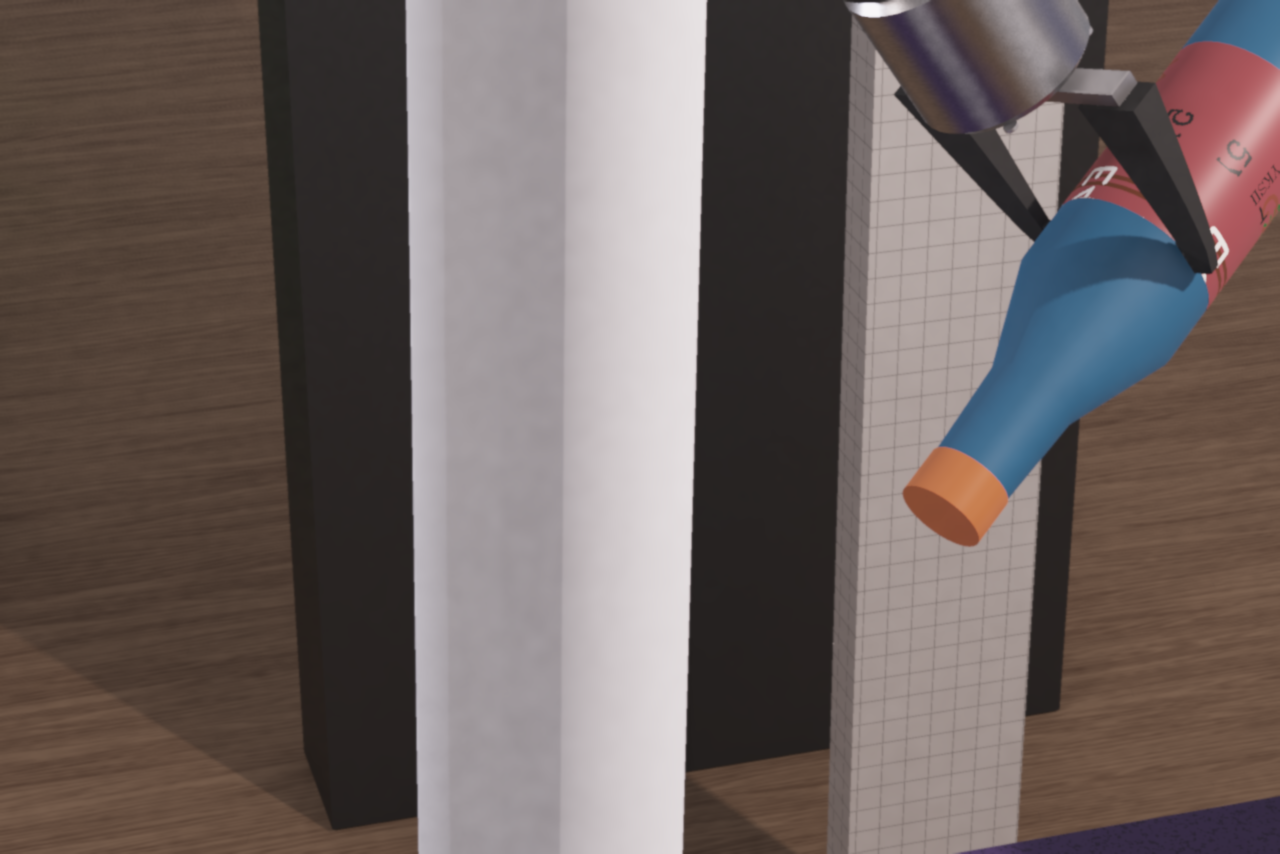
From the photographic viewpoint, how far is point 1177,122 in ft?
3.24

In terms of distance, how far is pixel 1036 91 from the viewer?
922mm

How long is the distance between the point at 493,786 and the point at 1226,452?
8.710 feet

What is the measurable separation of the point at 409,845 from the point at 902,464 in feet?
2.33

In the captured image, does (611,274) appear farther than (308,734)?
No

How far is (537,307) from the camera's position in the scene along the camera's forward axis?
0.68 meters

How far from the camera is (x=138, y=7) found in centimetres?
474.9

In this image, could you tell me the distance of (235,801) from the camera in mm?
2663

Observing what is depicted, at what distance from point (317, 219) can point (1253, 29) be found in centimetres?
144.2

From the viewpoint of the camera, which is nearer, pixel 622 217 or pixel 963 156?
pixel 622 217

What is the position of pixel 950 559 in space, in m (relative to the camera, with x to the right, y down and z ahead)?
(0.228, 0.097, 2.166)

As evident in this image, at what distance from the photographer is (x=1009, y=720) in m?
2.25

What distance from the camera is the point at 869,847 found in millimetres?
2258

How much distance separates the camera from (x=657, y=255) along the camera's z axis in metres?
0.68

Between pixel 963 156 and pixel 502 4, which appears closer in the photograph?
pixel 502 4

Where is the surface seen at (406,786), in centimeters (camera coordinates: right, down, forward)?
(-20.8, 32.0, 261.8)

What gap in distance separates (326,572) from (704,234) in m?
0.43
